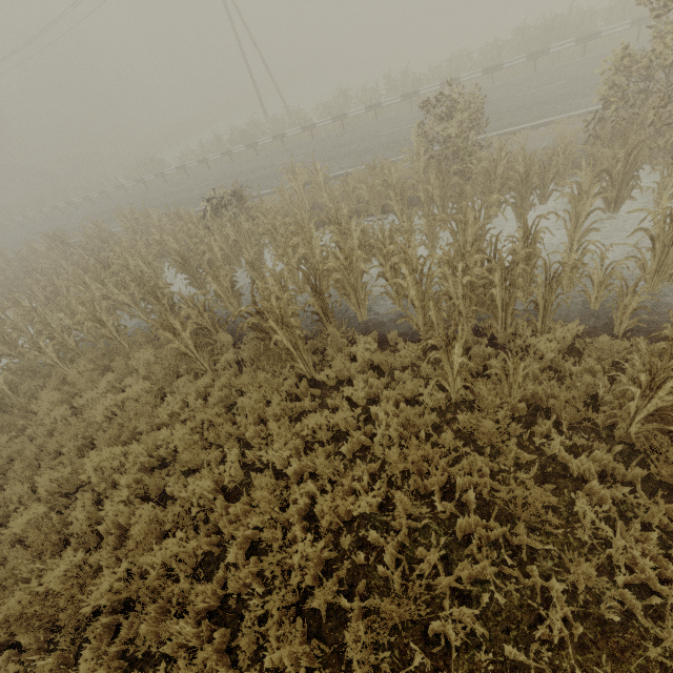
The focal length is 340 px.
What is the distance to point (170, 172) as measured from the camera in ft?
79.0

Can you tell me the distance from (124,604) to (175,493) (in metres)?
1.46

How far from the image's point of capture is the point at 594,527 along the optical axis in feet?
12.4

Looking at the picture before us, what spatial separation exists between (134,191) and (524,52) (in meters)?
28.0

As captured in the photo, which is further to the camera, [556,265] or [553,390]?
[556,265]

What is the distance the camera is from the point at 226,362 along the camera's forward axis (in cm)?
728

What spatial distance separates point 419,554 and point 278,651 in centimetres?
183

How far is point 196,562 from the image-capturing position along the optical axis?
15.9 feet

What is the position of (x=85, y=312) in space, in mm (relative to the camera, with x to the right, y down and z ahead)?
(-6347, -599, 8516)

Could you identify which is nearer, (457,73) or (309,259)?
(309,259)

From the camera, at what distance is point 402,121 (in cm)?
1673

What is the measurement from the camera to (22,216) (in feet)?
98.7

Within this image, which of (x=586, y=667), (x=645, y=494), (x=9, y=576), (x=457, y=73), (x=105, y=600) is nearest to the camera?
(x=586, y=667)

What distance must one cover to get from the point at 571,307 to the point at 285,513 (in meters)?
5.98

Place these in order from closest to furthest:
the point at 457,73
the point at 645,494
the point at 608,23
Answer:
the point at 645,494, the point at 608,23, the point at 457,73

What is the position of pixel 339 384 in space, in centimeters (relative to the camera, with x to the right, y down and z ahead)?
(5, 91, 641)

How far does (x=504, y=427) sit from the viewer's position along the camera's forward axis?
4859 millimetres

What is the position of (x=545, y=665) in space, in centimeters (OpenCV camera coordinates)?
(194, 306, 313)

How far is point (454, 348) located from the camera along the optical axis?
4.67 meters

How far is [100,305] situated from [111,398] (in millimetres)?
3321

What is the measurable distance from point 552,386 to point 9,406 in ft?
39.2

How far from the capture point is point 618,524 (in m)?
3.37
